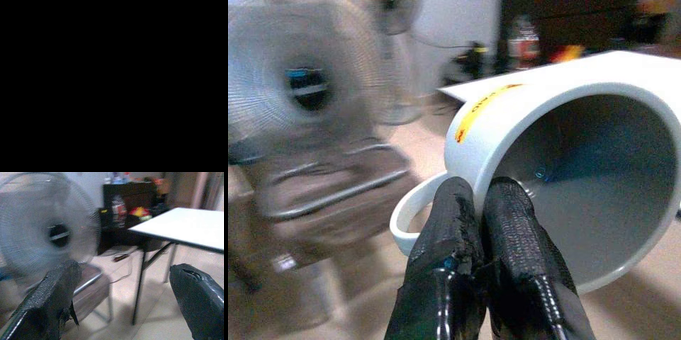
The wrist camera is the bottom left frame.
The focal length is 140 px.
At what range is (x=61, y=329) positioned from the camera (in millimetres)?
71

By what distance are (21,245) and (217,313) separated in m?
0.542

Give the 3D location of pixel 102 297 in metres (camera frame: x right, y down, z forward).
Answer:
(-0.057, 0.214, 0.749)

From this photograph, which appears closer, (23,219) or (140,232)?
(23,219)

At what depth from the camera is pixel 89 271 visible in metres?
0.788

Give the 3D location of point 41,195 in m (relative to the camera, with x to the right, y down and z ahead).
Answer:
(-0.237, -0.200, 0.469)

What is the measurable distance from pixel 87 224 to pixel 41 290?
1.880 ft

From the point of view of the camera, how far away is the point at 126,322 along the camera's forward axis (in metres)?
0.907

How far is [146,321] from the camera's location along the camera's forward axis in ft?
2.976

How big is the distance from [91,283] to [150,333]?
1.567ft

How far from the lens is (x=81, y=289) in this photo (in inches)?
26.74

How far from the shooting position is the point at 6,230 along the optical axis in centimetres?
43.9

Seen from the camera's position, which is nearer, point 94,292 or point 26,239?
point 26,239

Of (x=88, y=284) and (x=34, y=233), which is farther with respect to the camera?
(x=88, y=284)

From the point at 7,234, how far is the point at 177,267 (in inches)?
20.34

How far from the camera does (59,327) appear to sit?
6.8 cm

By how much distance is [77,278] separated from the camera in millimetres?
97

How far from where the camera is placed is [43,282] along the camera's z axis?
0.227 ft

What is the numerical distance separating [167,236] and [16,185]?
1.829 ft

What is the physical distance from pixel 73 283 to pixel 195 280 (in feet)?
0.223

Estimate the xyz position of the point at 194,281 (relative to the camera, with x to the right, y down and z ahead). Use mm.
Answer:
(42, 13, 74)
